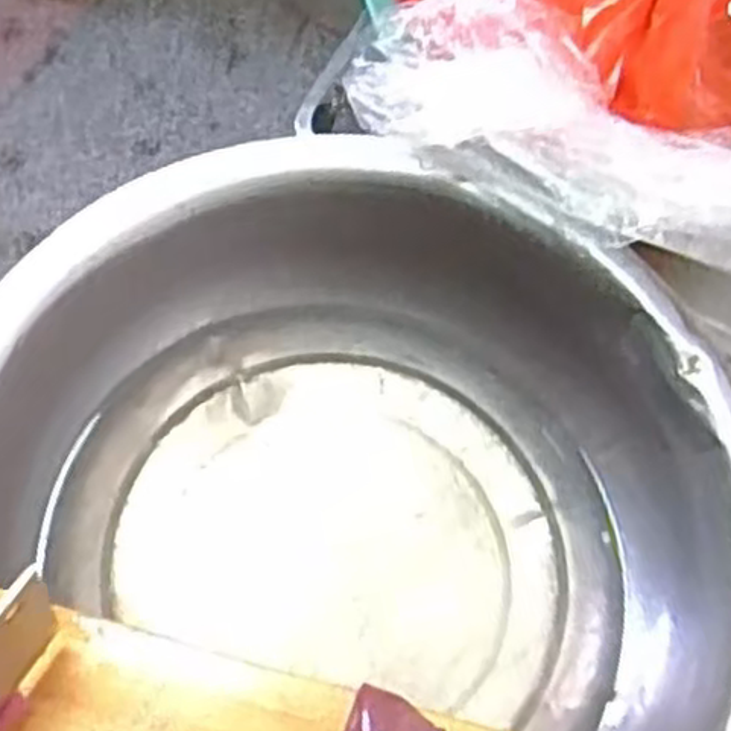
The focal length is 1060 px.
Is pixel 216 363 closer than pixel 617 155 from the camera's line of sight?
No

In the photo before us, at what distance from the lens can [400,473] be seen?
0.649 meters

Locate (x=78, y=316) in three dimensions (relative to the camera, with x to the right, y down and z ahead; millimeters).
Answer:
(-156, -27, 565)

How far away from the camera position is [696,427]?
1.885ft

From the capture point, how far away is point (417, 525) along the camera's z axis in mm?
644

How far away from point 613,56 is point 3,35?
0.993 m

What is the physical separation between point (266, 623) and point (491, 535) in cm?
14.5

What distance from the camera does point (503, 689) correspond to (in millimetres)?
611

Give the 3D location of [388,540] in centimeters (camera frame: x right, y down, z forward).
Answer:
(1.3, 10.6, 64.2)

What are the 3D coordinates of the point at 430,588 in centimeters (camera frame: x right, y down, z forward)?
(3.8, 13.3, 63.4)

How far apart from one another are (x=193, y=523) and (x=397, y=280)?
0.640 ft

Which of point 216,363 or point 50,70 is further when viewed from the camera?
point 50,70

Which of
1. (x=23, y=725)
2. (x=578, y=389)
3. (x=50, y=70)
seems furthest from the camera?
(x=50, y=70)

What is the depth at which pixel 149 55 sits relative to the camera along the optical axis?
139.0 cm

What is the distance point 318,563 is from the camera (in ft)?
2.090

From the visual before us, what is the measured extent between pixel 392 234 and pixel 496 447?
145 millimetres

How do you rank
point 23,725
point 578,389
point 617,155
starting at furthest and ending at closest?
1. point 578,389
2. point 617,155
3. point 23,725

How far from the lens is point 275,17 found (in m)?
1.434

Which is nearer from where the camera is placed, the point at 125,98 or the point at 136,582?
the point at 136,582

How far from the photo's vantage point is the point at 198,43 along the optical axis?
4.621ft

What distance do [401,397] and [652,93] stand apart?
22.4 cm

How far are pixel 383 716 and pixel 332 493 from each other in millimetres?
203

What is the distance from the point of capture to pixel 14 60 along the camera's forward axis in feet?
4.436
